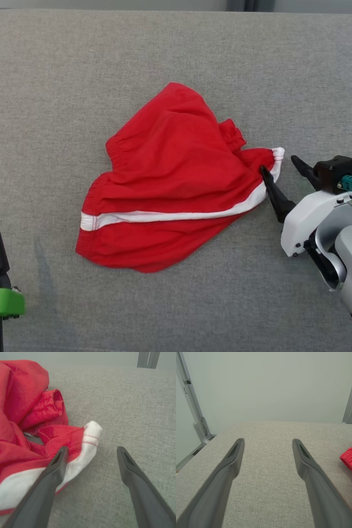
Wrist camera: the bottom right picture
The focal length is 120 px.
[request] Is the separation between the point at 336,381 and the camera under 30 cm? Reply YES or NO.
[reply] NO
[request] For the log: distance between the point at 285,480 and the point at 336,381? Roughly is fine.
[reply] The vector from the point at 285,480 to the point at 336,381 has a length of 61 cm.
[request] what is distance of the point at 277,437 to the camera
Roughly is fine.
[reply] The point at 277,437 lies at roughly 36 cm from the camera.
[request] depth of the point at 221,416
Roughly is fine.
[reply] By my estimate, the point at 221,416 is 87 cm from the camera.
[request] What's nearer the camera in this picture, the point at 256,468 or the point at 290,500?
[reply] Looking at the point at 256,468 and the point at 290,500, the camera sits closer to the point at 290,500.
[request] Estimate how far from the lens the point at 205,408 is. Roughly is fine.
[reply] Seen from the camera, the point at 205,408 lies at a depth of 87 cm.
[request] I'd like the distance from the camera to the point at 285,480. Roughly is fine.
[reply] From the viewpoint of this photo, the point at 285,480 is 23 cm away.
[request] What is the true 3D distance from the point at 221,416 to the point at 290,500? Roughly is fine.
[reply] Going straight from the point at 221,416 to the point at 290,500 covers 81 cm.
